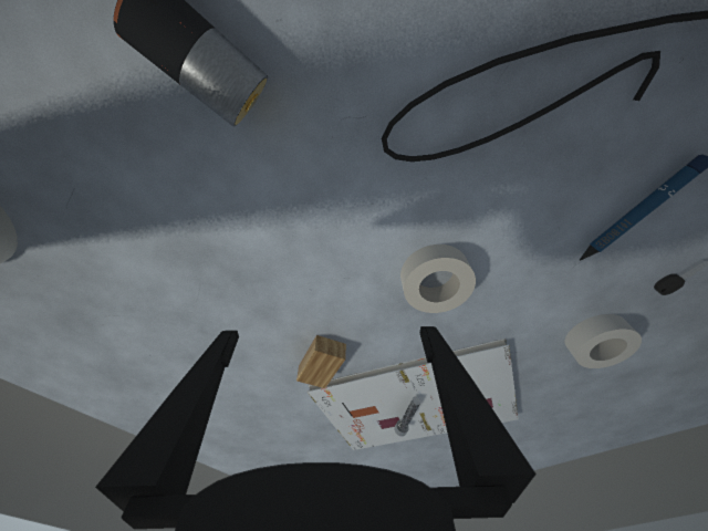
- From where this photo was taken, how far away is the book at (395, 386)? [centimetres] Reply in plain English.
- Seen from the camera, the book at (395, 386) lies at a depth of 33.7 cm.
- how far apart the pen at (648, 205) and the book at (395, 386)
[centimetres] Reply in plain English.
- The estimated distance from the book at (395, 386) to the pen at (648, 205) is 26.5 cm.
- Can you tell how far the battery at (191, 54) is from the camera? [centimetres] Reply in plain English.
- Along the camera's viewing axis, the battery at (191, 54) is 14.4 cm out.
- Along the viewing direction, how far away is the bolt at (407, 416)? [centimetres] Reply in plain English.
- The bolt at (407, 416) lies at roughly 35.2 cm from the camera.
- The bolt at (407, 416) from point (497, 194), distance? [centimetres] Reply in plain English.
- As the crow flies, the bolt at (407, 416) to point (497, 194) is 26.1 cm.
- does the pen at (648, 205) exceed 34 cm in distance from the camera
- no
